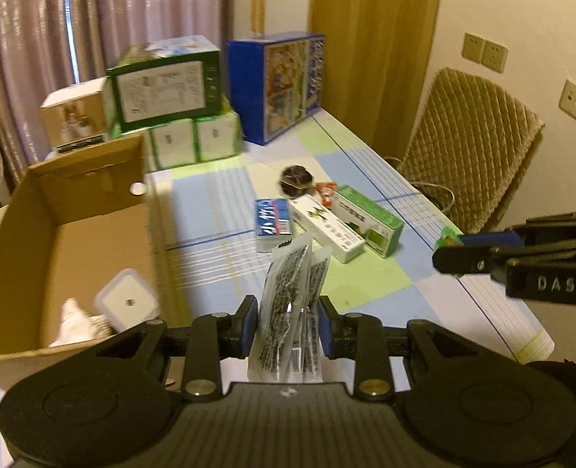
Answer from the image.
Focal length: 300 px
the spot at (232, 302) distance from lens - 36.5 cm.
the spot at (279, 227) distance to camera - 42.3 cm.
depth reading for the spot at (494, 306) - 35.9 cm.
